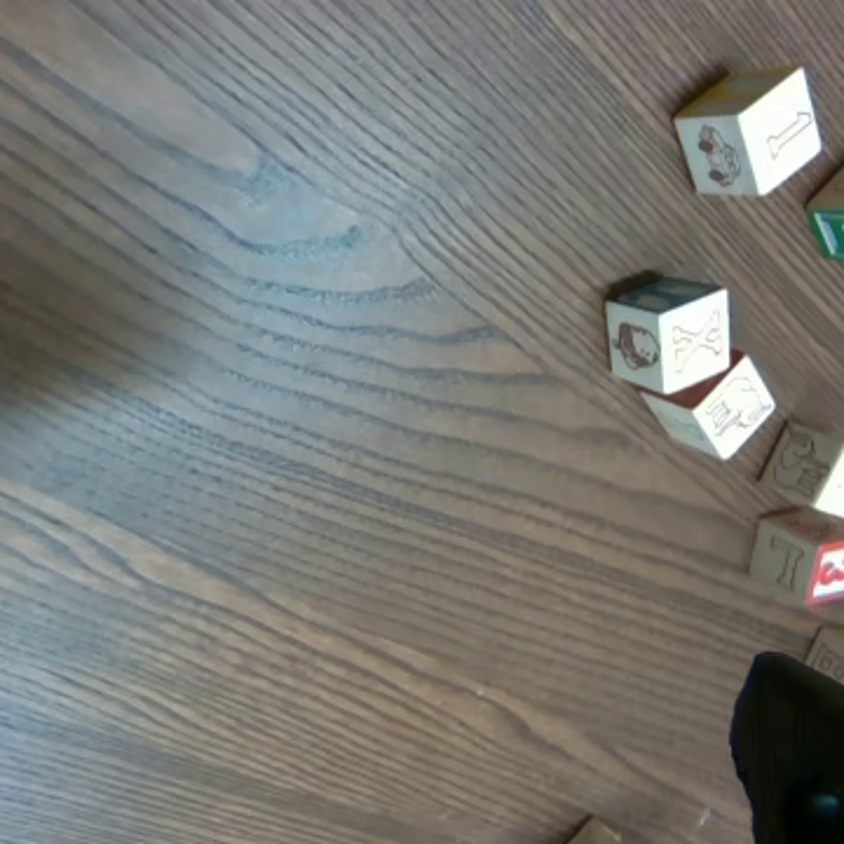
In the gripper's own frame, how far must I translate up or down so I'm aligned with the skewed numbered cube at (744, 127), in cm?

It's 5.1 cm up.

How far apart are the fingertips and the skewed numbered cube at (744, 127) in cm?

23.9 cm away.

